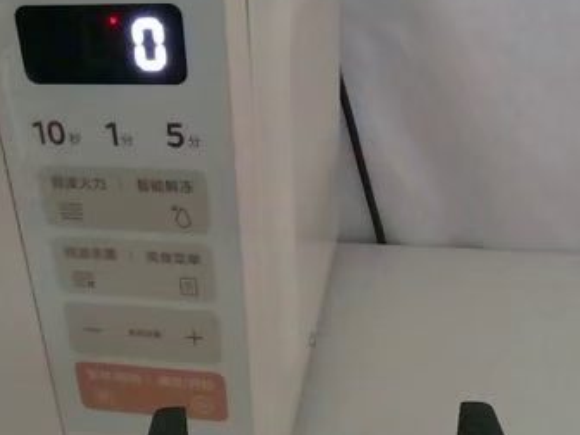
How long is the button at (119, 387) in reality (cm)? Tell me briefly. Based on the photo, the length of the button at (119, 387) is estimated at 5.8 cm.
